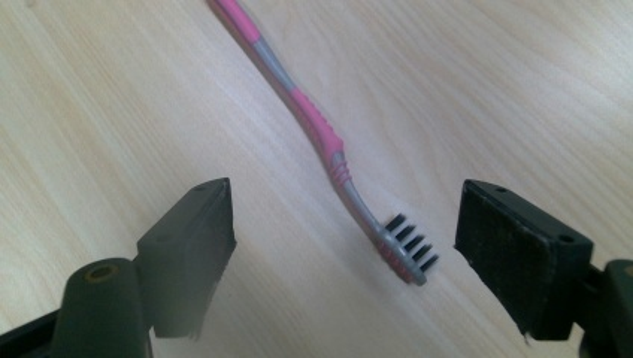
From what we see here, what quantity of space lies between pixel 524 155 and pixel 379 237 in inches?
3.59

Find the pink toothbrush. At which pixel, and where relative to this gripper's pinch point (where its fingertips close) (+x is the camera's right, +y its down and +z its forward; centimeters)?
[314,127], offset (-1.0, -3.0, 3.9)

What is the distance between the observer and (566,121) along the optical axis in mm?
172

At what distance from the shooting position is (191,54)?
166 mm

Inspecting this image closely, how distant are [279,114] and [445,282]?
0.114 m

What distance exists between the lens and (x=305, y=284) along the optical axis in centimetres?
14.7

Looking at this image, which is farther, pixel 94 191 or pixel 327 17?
pixel 327 17

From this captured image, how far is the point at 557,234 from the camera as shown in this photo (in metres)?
0.068

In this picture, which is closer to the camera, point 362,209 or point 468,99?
point 362,209

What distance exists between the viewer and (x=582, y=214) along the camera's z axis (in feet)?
0.533

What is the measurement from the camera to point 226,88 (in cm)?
16.4

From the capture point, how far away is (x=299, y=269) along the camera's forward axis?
0.485ft

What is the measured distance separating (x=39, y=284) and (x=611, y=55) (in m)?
0.312

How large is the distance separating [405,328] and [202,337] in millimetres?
90

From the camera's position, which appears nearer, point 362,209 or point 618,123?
point 362,209

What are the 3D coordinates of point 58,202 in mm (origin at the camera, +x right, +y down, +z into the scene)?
(-117, 11, 147)

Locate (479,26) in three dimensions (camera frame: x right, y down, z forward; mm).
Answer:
(92, -86, 181)

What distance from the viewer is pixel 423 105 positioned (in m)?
0.169
